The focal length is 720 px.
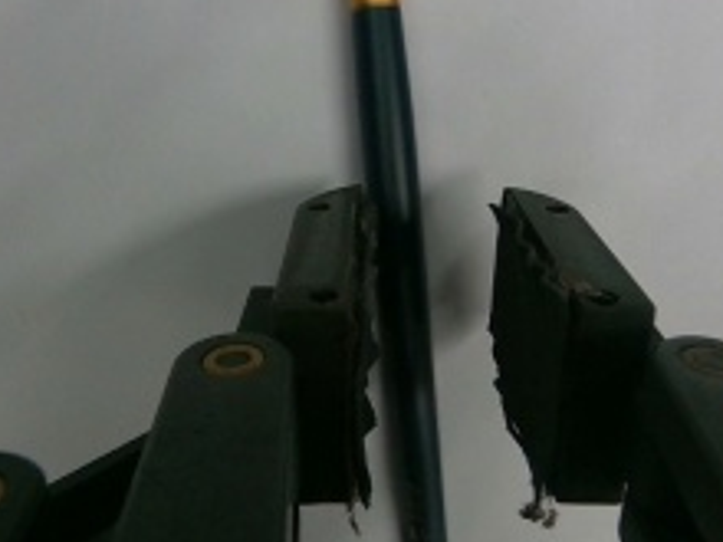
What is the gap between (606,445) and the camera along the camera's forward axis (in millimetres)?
76

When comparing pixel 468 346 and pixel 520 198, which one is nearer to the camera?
pixel 520 198

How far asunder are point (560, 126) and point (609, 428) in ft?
0.182

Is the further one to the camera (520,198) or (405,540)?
(405,540)

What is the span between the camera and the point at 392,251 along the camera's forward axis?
9.7 cm

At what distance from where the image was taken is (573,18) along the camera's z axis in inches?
4.40

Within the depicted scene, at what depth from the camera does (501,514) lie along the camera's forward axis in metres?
0.120

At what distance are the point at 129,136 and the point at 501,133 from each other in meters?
0.057

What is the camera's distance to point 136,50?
102 millimetres

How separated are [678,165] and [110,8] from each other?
93 mm

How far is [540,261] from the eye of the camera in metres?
0.081

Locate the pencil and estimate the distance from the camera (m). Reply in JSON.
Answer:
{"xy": [392, 179], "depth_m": 0.101}

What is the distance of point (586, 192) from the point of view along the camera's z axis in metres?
0.116

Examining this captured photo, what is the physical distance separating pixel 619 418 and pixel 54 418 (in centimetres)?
7.9

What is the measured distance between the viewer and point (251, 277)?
10.9 cm

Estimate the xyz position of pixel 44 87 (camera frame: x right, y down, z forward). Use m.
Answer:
(-0.046, -0.027, 0.101)

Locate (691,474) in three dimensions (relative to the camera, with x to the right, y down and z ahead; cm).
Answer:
(2.7, 1.7, 6.0)
